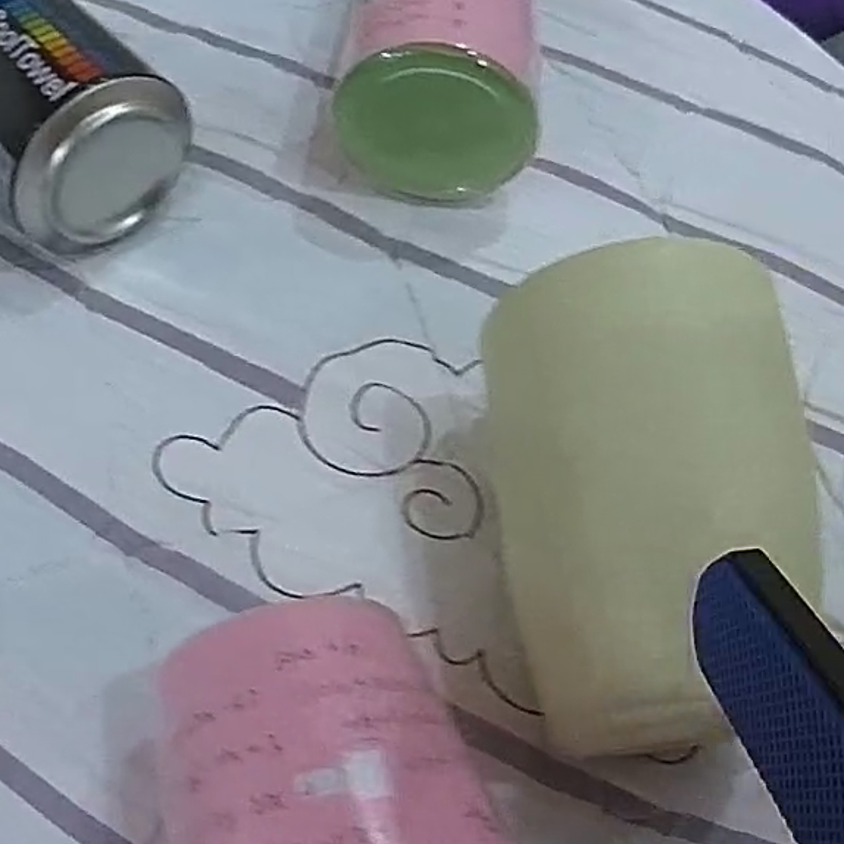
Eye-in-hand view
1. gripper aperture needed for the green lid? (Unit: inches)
2.5 in.
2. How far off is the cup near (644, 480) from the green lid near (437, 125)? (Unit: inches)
5.7 in.
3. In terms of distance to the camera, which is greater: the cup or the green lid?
The green lid.
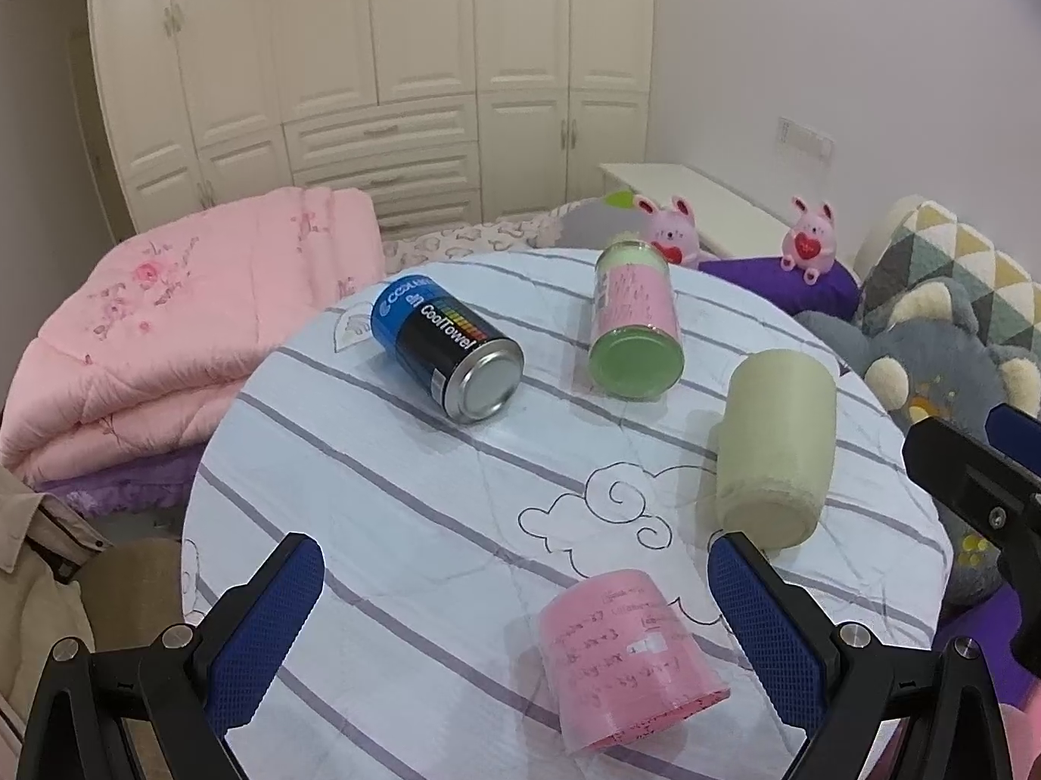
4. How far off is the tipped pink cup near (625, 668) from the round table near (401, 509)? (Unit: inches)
6.4 in.
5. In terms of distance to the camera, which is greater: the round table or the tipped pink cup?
The round table.
